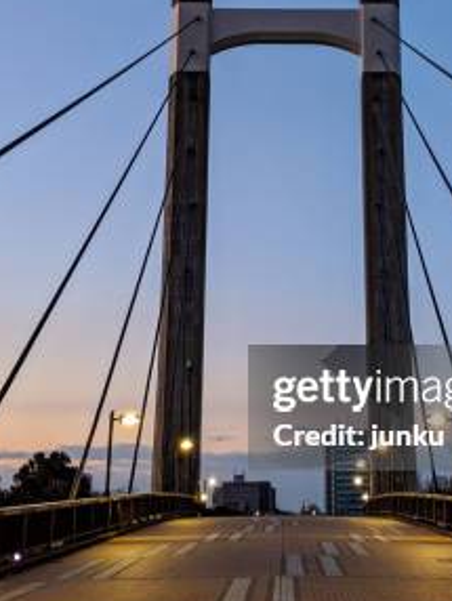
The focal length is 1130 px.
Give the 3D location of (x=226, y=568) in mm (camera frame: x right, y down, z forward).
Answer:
(16, 3490, 15209)

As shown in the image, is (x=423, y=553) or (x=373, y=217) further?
(x=373, y=217)

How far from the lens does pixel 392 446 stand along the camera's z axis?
38373mm

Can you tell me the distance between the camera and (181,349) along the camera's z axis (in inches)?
1550

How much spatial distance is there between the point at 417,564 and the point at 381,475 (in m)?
23.4

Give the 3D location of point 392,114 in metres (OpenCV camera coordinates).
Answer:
(6.08, -6.80, 40.59)

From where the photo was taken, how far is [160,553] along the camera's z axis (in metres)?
18.2

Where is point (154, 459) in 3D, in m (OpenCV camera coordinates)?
(-2.41, 5.37, 39.40)

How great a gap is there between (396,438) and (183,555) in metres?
21.6

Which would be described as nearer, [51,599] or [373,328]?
[51,599]

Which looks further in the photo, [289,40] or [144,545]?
[289,40]

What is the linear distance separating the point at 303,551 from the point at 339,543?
7.85ft

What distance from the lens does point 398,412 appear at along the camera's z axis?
1508 inches

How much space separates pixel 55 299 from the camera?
58.2 ft

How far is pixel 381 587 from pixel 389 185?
92.9 feet

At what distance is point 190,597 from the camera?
11.9 meters

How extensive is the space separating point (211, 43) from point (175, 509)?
17.5 m

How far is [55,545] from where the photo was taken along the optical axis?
18.2 m

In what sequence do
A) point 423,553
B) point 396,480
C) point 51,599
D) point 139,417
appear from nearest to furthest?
point 51,599 < point 423,553 < point 139,417 < point 396,480

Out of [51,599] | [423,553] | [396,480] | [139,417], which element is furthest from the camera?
[396,480]

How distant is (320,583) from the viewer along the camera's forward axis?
518 inches

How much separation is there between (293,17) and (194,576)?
106ft

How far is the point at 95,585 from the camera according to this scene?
44.3ft
